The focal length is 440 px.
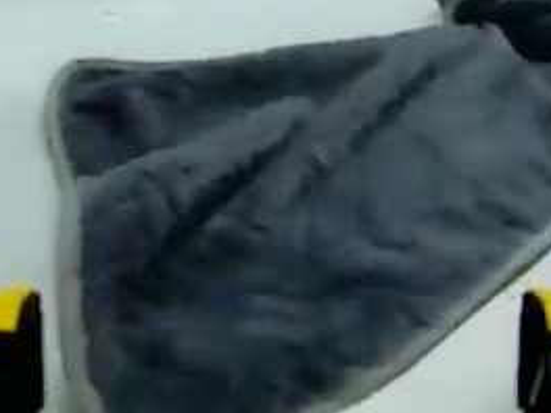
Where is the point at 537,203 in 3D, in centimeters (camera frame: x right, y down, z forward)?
(13.8, 0.5, 20.5)

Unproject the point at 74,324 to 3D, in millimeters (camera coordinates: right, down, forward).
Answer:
(-63, 41, 127)

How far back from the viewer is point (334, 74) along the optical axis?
28.7 centimetres

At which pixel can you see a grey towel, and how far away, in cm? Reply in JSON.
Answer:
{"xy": [332, 201], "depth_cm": 20.2}

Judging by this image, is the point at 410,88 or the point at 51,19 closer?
the point at 410,88

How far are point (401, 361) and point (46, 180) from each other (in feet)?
0.639

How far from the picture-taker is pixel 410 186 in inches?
8.36

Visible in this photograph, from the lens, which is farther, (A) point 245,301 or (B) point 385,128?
(B) point 385,128

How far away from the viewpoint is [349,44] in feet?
1.002

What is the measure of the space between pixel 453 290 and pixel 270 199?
0.290 feet

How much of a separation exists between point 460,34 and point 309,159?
0.242m

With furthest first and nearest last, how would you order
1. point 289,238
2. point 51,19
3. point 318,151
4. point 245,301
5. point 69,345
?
point 51,19 > point 318,151 > point 289,238 > point 245,301 > point 69,345

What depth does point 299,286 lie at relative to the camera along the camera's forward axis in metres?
0.163

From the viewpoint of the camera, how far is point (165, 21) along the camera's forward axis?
434mm

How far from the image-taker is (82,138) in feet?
0.765

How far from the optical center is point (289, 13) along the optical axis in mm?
467

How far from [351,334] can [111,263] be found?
0.085 m

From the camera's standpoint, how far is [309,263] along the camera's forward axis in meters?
0.172
